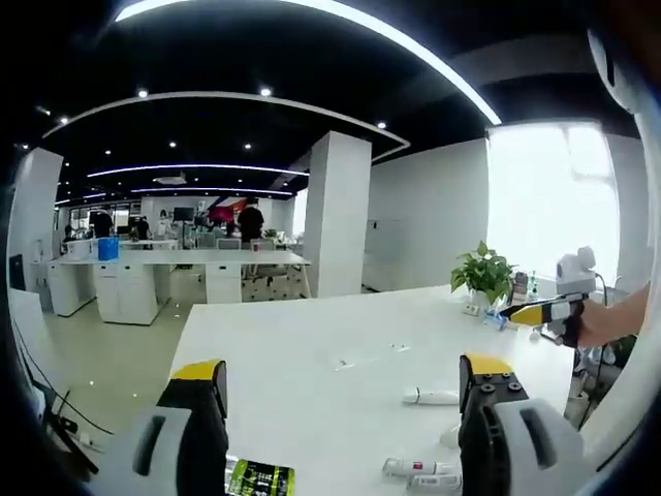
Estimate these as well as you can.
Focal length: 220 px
[request] Which has the larger distance to the camera, pixel 503,175 or pixel 342,207?
[reply] pixel 342,207
[request] depth of pixel 465,101
[m] Just the number.
[reply] 1.69
[request] How far does pixel 418,437 lie from the point of view of this shot in m? Just the number.
[reply] 0.29
[request] Please estimate how far pixel 392,115 lies from pixel 418,437. [m] Just the number.
[reply] 3.05
